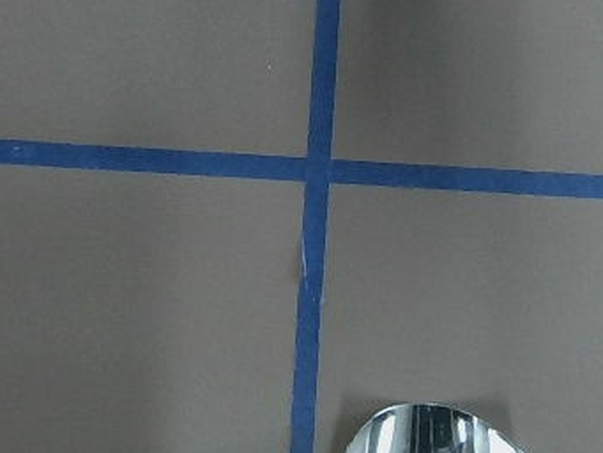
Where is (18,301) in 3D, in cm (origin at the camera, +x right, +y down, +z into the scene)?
(-11.5, 3.0, 33.0)

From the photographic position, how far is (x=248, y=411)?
334 millimetres

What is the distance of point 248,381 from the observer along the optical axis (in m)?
0.334

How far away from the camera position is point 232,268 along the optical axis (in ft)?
1.101

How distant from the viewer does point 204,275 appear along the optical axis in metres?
0.335

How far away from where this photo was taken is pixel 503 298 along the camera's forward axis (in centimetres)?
34.1

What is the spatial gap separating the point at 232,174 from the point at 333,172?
42 mm

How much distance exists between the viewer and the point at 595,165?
346 millimetres

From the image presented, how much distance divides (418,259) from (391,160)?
0.043 metres

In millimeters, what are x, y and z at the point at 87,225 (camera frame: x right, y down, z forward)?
(-87, 0, 333)

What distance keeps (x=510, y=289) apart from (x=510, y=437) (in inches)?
2.43

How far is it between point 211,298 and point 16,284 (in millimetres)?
79

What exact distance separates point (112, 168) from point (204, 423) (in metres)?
0.111

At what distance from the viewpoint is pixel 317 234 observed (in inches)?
13.31

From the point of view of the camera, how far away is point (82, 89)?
1.098 ft

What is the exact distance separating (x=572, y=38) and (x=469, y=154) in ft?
0.217

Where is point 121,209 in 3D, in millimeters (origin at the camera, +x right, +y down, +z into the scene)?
(-74, -7, 334)

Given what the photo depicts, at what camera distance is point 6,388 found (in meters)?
0.329
